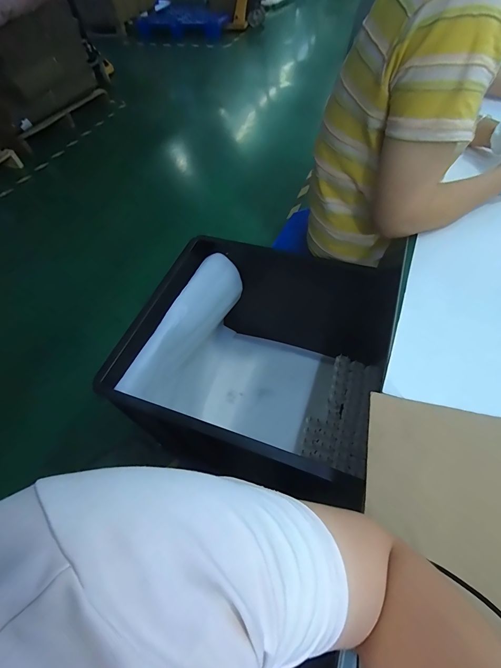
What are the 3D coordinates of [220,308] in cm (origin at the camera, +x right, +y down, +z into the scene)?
(-6.9, -5.8, 72.4)

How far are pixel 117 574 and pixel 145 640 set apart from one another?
21mm

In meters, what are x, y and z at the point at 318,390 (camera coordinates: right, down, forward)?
(0.181, 0.150, 0.847)

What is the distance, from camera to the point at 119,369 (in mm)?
553

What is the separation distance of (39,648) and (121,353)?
50.6cm

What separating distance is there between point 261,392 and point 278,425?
0.344 ft

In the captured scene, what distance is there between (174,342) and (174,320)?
48 mm

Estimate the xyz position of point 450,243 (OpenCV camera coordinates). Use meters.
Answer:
(0.336, -0.153, 0.534)

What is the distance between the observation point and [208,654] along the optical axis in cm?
11.7

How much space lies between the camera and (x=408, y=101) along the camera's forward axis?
0.40 metres

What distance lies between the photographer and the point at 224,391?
2.859ft

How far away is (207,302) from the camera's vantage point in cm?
67.4

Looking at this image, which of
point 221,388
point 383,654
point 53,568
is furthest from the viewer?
point 221,388

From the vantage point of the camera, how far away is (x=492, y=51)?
35.8 centimetres

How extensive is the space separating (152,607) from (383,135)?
22.67 inches

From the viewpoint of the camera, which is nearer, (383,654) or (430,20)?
(383,654)

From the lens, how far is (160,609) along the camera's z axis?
0.11 meters

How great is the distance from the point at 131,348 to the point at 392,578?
19.32 inches

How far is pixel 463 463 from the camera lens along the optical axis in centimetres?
33.5

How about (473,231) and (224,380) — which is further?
(224,380)

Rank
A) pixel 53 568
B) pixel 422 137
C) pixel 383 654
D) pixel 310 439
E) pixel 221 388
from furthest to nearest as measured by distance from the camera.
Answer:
1. pixel 221 388
2. pixel 310 439
3. pixel 422 137
4. pixel 383 654
5. pixel 53 568

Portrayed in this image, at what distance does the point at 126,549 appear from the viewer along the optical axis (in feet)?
0.37

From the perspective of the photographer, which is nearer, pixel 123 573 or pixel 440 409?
pixel 123 573
